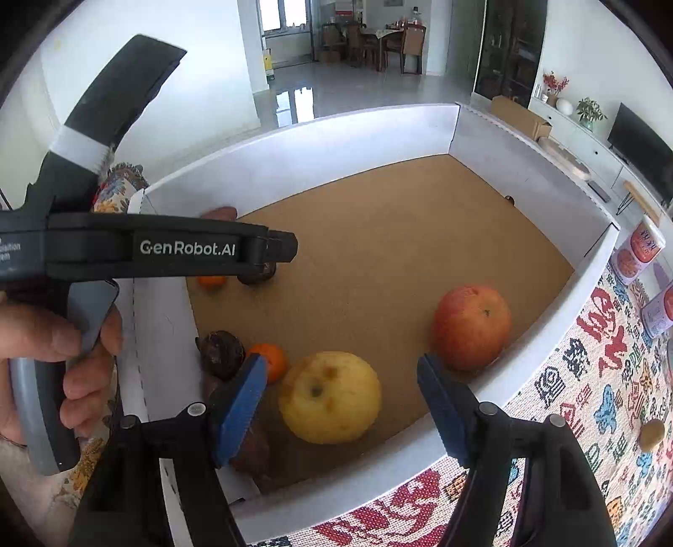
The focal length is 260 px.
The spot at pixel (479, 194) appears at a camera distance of 314 mm.
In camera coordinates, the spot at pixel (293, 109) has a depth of 1798 mm.
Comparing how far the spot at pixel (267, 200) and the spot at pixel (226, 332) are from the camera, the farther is the spot at pixel (267, 200).
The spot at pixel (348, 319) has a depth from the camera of 223 mm.
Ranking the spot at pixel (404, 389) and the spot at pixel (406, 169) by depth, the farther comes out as the spot at pixel (406, 169).
